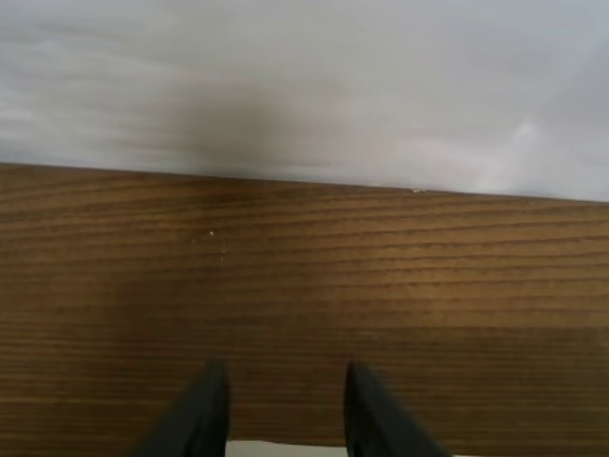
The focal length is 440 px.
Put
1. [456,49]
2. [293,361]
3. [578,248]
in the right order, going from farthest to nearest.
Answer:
[578,248]
[293,361]
[456,49]

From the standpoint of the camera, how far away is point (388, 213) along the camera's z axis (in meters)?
0.25

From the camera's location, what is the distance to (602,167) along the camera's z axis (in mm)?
246

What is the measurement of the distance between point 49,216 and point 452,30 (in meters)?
0.22

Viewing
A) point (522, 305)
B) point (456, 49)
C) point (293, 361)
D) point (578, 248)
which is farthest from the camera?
point (578, 248)

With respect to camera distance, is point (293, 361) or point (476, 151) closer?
point (293, 361)

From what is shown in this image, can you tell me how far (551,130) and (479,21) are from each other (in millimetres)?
82

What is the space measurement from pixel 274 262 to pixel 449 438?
4.46 inches

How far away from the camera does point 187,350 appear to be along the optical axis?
0.667 ft

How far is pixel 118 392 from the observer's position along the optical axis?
0.630 feet

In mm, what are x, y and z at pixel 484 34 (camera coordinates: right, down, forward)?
(72, -77, 177)

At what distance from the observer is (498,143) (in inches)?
9.00

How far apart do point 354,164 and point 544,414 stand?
150 mm

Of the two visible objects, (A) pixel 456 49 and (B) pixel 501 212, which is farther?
(B) pixel 501 212

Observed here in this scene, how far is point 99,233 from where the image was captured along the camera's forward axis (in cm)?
23.0

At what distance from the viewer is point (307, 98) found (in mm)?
205

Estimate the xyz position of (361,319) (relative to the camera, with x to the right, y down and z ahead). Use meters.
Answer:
(0.028, 0.044, 0.217)

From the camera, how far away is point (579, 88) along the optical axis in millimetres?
200

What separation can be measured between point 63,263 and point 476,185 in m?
0.23

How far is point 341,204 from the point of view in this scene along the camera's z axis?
24.9 cm

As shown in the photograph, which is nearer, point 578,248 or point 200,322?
point 200,322

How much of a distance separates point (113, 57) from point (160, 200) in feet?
0.27

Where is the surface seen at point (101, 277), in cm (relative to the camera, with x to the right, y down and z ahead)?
(-10.3, 2.5, 21.8)
